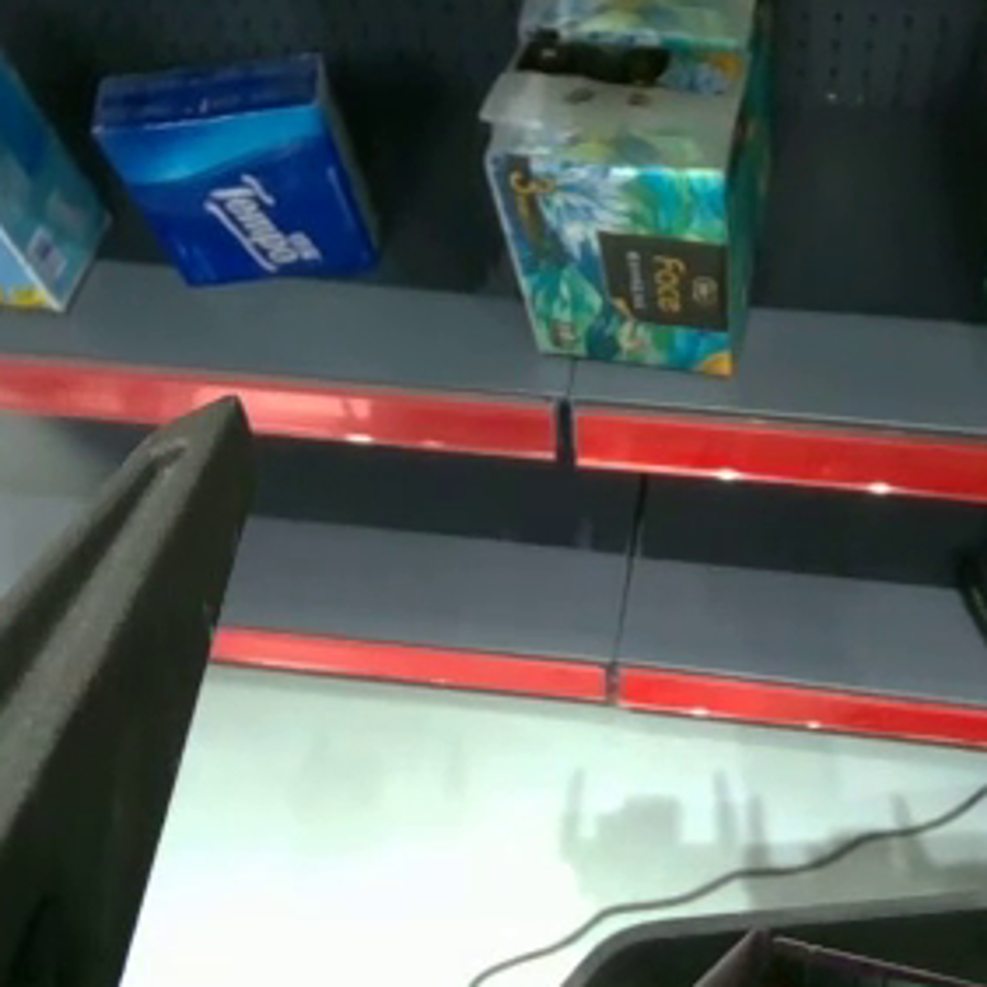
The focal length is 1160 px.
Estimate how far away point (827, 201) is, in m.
0.829
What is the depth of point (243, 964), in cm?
113.2
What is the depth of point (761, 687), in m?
1.065
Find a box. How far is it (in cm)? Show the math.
Location: (225, 138)
Edges: (131, 188), (350, 160)
Apparent size = sqrt((350 - 131)^2 + (188 - 160)^2) = 221 px
Real size ≈ 14.4 cm
Depth = focal length * real size / apparent size = 1160 * 14.4 / 221 = 75.6 cm
